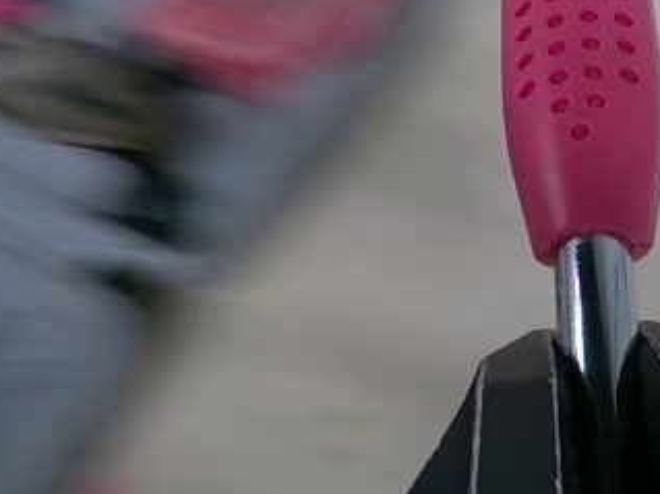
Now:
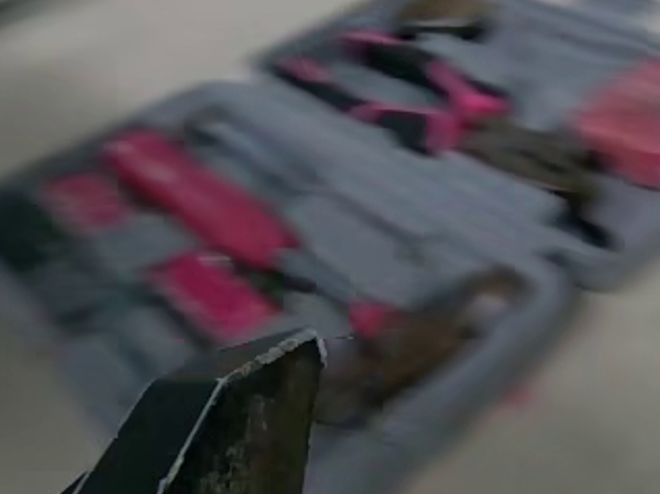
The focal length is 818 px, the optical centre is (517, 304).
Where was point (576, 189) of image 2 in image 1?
[145, 141]
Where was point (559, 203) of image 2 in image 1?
[120, 169]
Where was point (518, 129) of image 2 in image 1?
[53, 42]
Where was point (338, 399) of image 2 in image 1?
out of view
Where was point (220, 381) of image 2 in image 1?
on the gripper
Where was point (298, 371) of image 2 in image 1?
on the gripper
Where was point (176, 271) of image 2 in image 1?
out of view
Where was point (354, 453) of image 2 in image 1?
out of view
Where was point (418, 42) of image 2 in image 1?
out of view
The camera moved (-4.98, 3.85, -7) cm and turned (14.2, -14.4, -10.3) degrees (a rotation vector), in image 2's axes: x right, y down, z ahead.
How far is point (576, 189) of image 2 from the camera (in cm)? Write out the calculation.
In image 1: (145, 141)
Lens distortion: small
With the camera's turn undone = (145, 141) rotated by (-14.2, 14.4, 10.3) degrees = (391, 310)
Shift in x = 391 - 576 = -185 px
Pixels from centre = 391 - 517 = -126 px
Depth = (focal length * move right - pixels from centre * move ahead) / shift = (818 * (-4.98) - (-126) * (-7)) / (-185) = (-4073.64 - 882) / (-185) = -4955.64 / (-185) = 26.8 cm
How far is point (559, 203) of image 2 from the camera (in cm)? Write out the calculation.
In image 1: (120, 169)
Lens distortion: small
With the camera's turn undone = (120, 169) rotated by (-14.2, 14.4, 10.3) degrees = (365, 331)
Shift in x = 365 - 559 = -194 px
Pixels from centre = 365 - 517 = -152 px
Depth = (focal length * move right - pixels from centre * move ahead) / shift = (818 * (-4.98) - (-152) * (-7)) / (-194) = (-4073.64 - 1064) / (-194) = -5137.64 / (-194) = 26.5 cm
